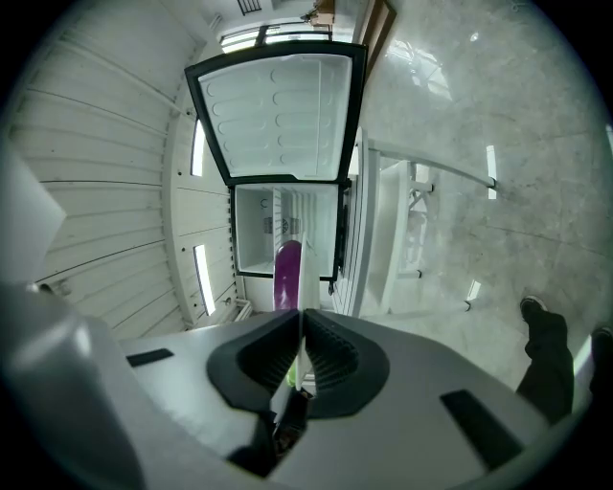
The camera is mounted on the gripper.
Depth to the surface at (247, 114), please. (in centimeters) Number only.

30.9

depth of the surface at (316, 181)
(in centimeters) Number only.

52.0

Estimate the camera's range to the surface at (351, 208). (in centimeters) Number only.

52.4

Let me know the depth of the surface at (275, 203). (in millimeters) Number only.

607

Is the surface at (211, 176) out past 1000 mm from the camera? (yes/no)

Yes.

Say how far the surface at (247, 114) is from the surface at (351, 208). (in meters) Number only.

0.457

